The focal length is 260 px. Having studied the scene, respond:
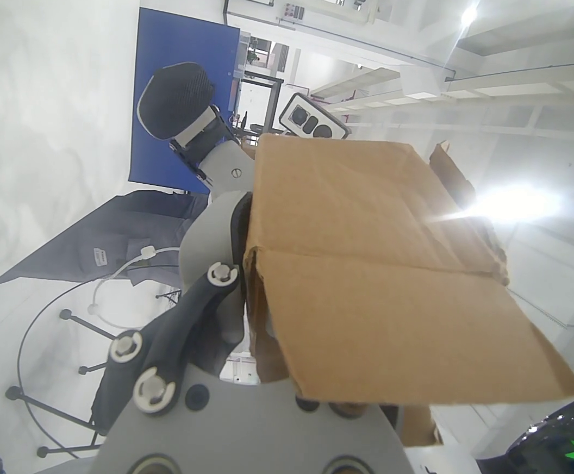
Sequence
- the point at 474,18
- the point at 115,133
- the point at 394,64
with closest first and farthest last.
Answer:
the point at 115,133 < the point at 474,18 < the point at 394,64

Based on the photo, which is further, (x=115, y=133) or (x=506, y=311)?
(x=115, y=133)

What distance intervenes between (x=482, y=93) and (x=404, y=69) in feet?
5.279

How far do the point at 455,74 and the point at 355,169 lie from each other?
7302mm

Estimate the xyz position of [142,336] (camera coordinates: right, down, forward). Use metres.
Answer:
(-0.041, 0.029, 0.072)

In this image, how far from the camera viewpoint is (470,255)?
0.313ft

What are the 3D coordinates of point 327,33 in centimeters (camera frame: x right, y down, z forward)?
(88.8, -431.3, 524.5)

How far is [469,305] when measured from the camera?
0.270 ft

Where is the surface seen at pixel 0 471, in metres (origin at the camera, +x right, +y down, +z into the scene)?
(-0.743, 0.627, 0.549)

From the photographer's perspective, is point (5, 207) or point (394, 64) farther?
point (394, 64)

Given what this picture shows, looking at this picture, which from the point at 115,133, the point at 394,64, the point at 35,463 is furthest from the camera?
the point at 394,64

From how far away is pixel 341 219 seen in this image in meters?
0.100

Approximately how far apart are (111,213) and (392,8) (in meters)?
7.434

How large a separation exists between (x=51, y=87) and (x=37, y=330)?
5.048ft

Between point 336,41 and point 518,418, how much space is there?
7169 mm

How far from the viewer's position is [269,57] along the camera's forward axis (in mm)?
6185

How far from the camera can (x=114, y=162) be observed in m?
0.446

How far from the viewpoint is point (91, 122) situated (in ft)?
1.108

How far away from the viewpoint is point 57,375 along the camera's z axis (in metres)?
1.405

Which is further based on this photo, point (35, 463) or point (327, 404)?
point (35, 463)

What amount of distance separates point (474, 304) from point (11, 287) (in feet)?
5.093

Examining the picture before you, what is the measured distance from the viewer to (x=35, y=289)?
1149 mm

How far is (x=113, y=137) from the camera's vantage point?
419 millimetres
